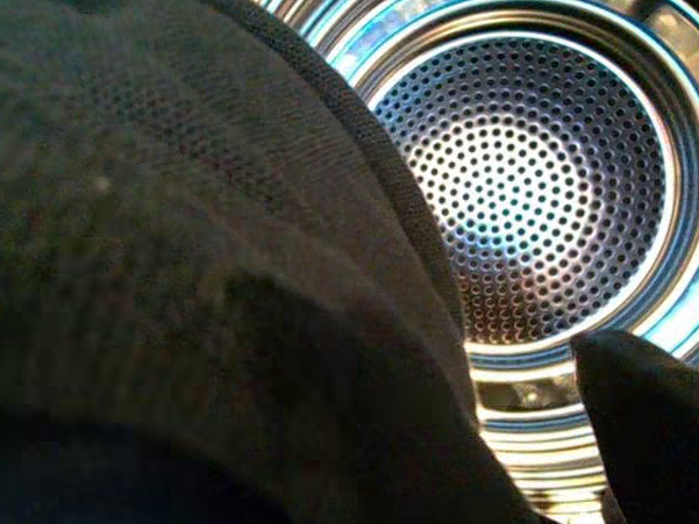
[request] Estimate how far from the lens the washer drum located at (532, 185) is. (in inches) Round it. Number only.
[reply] 18
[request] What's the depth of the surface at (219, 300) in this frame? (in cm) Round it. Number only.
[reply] 6
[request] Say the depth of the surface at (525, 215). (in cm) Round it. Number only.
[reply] 45
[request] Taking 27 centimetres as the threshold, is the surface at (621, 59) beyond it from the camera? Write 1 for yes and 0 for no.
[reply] 1
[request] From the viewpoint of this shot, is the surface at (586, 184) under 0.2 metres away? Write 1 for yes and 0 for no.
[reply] 0
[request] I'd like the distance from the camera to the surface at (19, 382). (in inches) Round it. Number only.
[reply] 2
